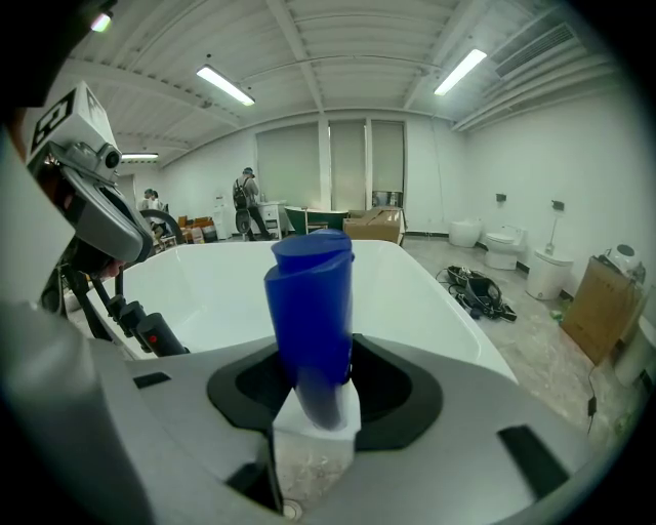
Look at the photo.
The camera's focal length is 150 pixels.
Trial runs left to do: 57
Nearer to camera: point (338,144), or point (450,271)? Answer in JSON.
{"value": "point (450,271)"}
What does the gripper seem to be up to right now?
Handling a blue object
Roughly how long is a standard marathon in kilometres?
A standard marathon is about 42.2 kilometres long.
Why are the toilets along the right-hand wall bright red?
They aren't red; the toilets along the right-hand wall are white.
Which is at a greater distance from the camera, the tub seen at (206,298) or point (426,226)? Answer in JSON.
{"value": "point (426,226)"}
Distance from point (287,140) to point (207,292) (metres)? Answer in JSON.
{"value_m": 3.8}
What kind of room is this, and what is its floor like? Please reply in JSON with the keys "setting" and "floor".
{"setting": "large white-walled indoor space with bathroom fixtures", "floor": "grey and smooth"}
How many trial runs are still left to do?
There are 57 trial runs left to do.
